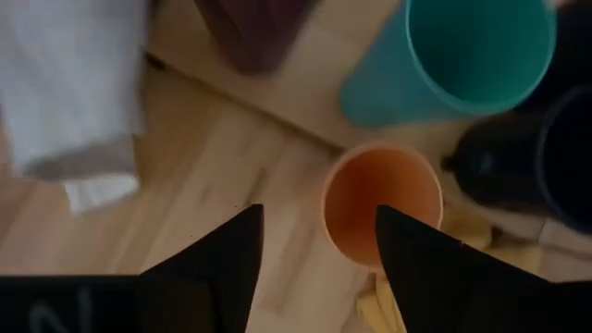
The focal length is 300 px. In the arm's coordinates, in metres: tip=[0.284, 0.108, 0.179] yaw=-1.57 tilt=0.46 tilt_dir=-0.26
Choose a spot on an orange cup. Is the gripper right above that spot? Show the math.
Orange cup: pixel (381, 175)
Where the gripper would land: (285, 206)
Offset right in the image ≈ 0.065 m
Offset up in the image ≈ 0.024 m
Image right, in the arm's axes = (cos(yaw), sin(yaw)) = (cos(-1.57), sin(-1.57)) = (0.001, -1.000)
Image up, in the arm's axes = (-sin(yaw), cos(yaw)) = (1.000, 0.001)
Move = offset right × image right + offset up × image up = 0.065 × (0.001, -1.000) + 0.024 × (1.000, 0.001) = (0.024, -0.065) m
New position = tip + move = (0.284, 0.108) + (0.024, -0.065) = (0.308, 0.043) m
Distance to move = √(0.024² + (-0.065)²) = 0.069 m
Lined up (within 0.02 m)? 0.069 ≥ 0.02, so no
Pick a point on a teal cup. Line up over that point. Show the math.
Teal cup: pixel (453, 65)
Where the gripper would land: (285, 206)
Offset right in the image ≈ 0.092 m
Offset up in the image ≈ 0.088 m
Image right, in the arm's axes = (cos(yaw), sin(yaw)) = (cos(-1.57), sin(-1.57)) = (0.001, -1.000)
Image up, in the arm's axes = (-sin(yaw), cos(yaw)) = (1.000, 0.001)
Move = offset right × image right + offset up × image up = 0.092 × (0.001, -1.000) + 0.088 × (1.000, 0.001) = (0.088, -0.092) m
New position = tip + move = (0.284, 0.108) + (0.088, -0.092) = (0.372, 0.016) m
Distance to move = √(0.088² + (-0.092)²) = 0.127 m
Lined up to begin with (within 0.02 m)? 0.127 ≥ 0.02, so no
